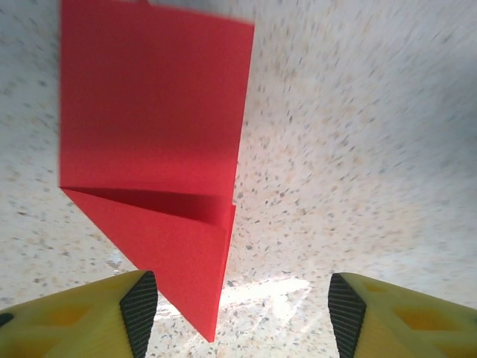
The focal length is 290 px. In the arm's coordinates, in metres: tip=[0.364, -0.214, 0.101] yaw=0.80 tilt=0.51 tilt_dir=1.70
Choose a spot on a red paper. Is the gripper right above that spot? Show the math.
Red paper: pixel (154, 76)
Where the gripper would land: (199, 228)
Gap right in the picture ≈ -0.023 m
Gap up in the picture ≈ 0.085 m
Picture right, in the arm's axes = (cos(yaw), sin(yaw)) = (cos(0.80), sin(0.80)) = (0.697, 0.717)
Picture up, in the arm's axes = (-sin(yaw), cos(yaw)) = (-0.717, 0.697)
Move = gap right · picture right + gap up · picture up = -0.023 · (0.697, 0.717) + 0.085 · (-0.717, 0.697) = (-0.077, 0.043) m
Goal = tip + move = (0.364, -0.214) + (-0.077, 0.043) = (0.287, -0.171) m
Distance to move = √((-0.077)² + 0.043²) = 0.088 m
Lined up (within 0.02 m)? 0.088 ≥ 0.02, so no
